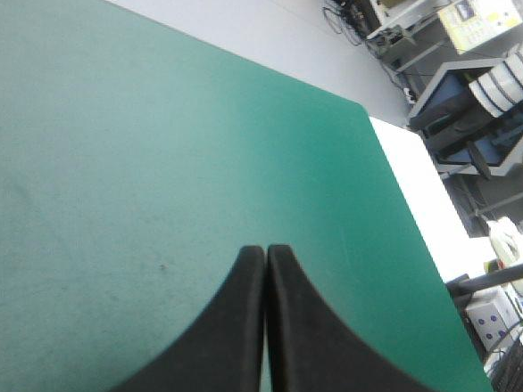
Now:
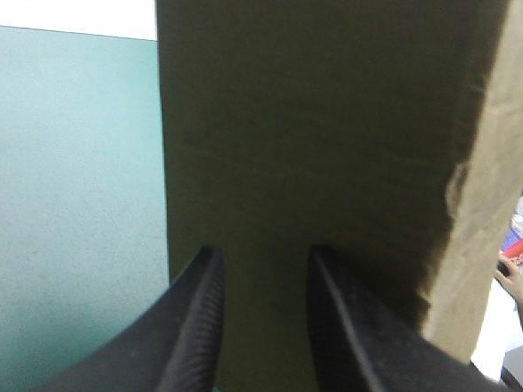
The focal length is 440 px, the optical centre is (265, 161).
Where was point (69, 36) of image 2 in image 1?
[247, 63]
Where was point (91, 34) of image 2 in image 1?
[262, 65]
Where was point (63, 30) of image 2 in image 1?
[244, 57]
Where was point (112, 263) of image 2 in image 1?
hidden
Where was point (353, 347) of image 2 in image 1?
on the gripper
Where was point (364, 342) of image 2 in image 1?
on the gripper
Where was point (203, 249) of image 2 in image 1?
on the gripper
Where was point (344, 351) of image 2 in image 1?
on the gripper
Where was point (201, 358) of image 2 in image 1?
on the gripper
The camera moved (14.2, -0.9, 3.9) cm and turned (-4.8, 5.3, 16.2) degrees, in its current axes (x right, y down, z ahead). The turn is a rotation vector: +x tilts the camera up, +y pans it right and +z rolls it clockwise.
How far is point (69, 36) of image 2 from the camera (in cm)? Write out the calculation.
Same point in image 1: (247, 63)
Lens distortion: small
With the camera's turn undone = (247, 63) rotated by (4.8, -5.3, -16.2) degrees = (173, 38)
Disparity in x = 173 - 69 = 104 px
Pixels from centre = 173 - 265 = -92 px
Depth = (focal length · move right - pixels from centre · move ahead) / disparity = (440 · 14.2 - (-92) · 3.9) / 104 = (6248 - (-358.8)) / 104 = 6606.8 / 104 = 63.5 cm
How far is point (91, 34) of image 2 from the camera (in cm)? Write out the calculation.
Same point in image 1: (262, 65)
Lens distortion: small
With the camera's turn undone = (262, 65) rotated by (4.8, -5.3, -16.2) degrees = (188, 36)
Disparity in x = 188 - 91 = 97 px
Pixels from centre = 188 - 265 = -77 px
Depth = (focal length · move right - pixels from centre · move ahead) / disparity = (440 · 14.2 - (-77) · 3.9) / 97 = (6248 - (-300.3)) / 97 = 6548.3 / 97 = 67.5 cm
